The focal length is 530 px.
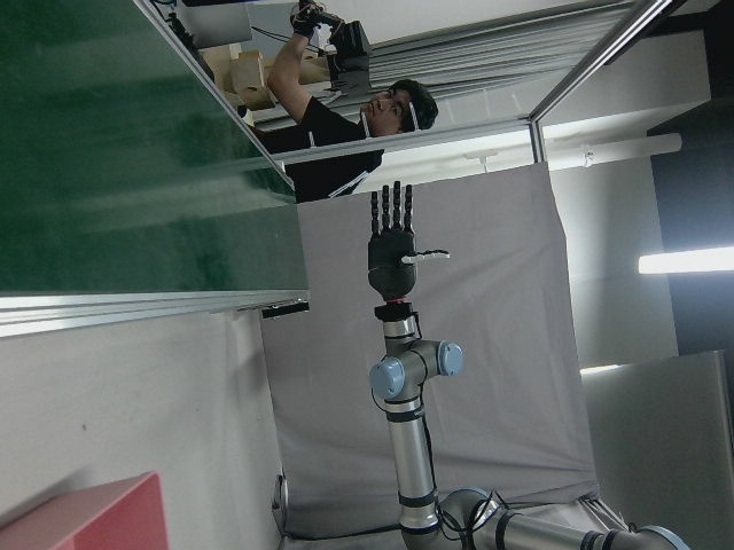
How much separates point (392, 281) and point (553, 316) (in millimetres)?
616

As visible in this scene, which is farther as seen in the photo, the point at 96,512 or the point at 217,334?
the point at 217,334

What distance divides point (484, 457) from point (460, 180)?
0.817m

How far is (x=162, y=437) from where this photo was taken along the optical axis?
81.9 cm

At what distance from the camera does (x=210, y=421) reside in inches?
41.04

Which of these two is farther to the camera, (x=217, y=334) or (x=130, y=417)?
(x=217, y=334)

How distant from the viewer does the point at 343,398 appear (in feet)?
5.102

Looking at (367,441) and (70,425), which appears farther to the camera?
(367,441)

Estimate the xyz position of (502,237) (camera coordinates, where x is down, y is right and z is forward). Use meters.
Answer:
(-0.108, 0.396, 1.562)

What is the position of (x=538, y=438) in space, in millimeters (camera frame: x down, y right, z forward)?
(480, 497, 1549)

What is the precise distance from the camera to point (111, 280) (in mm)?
337

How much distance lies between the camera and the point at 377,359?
5.096 feet

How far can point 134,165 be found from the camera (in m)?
0.399

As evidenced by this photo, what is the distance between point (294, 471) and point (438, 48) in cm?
207.9

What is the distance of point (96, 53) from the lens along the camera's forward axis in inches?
14.35

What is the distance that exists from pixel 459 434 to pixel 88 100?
4.622 ft

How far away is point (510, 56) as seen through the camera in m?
2.719

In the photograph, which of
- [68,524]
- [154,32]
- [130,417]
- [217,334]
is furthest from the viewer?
[217,334]

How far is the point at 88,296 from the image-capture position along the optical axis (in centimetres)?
30.6

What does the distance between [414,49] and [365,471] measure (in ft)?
6.668

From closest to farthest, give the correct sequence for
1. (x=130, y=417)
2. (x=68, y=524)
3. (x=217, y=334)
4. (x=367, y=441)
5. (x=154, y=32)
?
(x=68, y=524)
(x=154, y=32)
(x=130, y=417)
(x=217, y=334)
(x=367, y=441)

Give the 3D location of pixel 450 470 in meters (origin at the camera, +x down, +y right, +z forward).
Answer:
(0.572, 0.237, 1.544)

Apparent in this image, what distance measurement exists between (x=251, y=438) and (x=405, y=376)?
0.476 m
